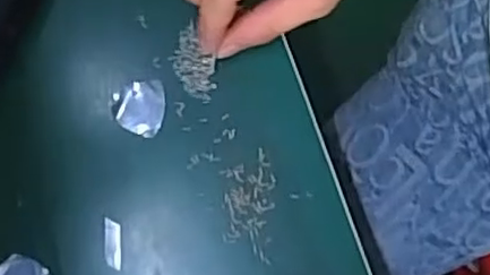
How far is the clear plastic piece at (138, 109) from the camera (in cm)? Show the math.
Edges: (139, 80), (139, 137)
Real size: about 3.3 cm
Apparent size = 137 - 80 = 57 px
Focal length: about 720 px
Distance = focal length * real size / apparent size = 720 * 3.3 / 57 = 41.7 cm
